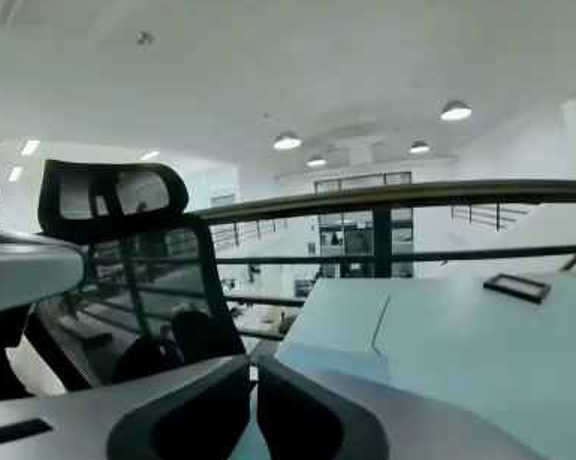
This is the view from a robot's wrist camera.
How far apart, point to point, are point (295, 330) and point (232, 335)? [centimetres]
26.8 cm

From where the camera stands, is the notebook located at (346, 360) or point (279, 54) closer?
the notebook located at (346, 360)

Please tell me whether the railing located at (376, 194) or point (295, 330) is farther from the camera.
the railing located at (376, 194)

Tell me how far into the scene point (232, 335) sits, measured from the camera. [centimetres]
58.4 cm

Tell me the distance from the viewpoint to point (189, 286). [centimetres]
53.5 cm

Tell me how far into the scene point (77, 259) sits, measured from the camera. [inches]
3.5 in

